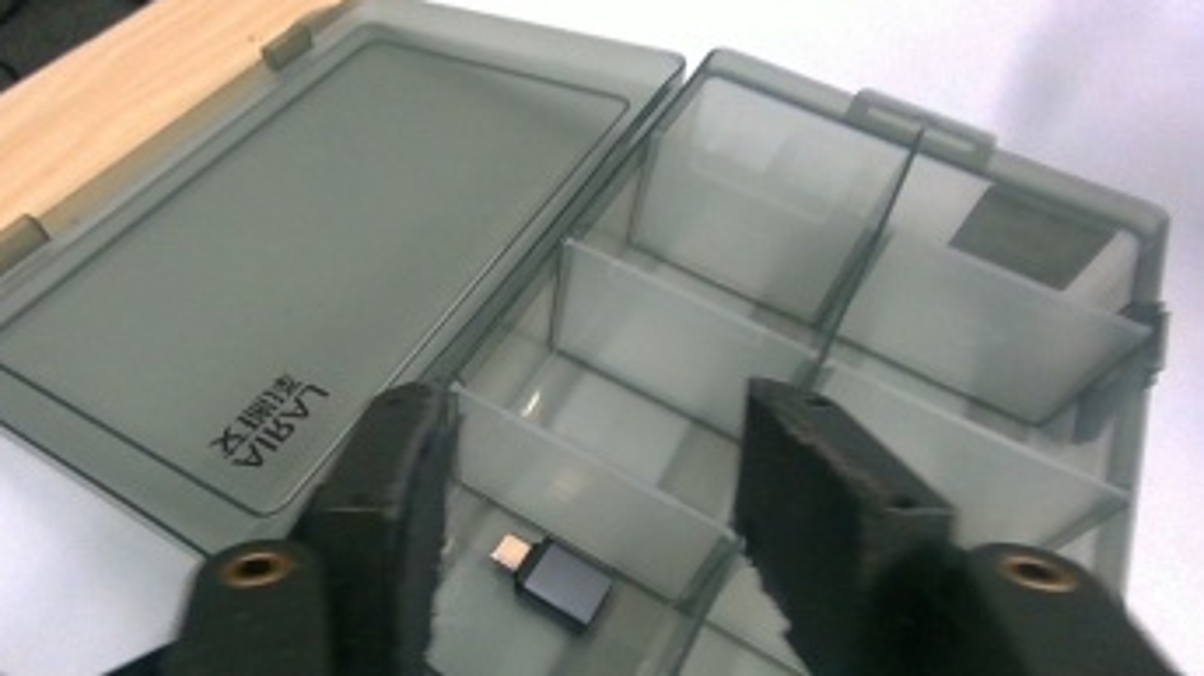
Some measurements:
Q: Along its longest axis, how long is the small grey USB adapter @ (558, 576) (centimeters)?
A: Around 3 centimeters long.
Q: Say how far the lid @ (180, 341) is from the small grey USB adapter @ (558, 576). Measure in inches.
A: Somewhere around 5 inches.
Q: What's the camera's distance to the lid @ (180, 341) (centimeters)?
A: It's roughly 20 centimeters from the lens.
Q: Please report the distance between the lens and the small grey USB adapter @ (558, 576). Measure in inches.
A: Roughly 7 inches.
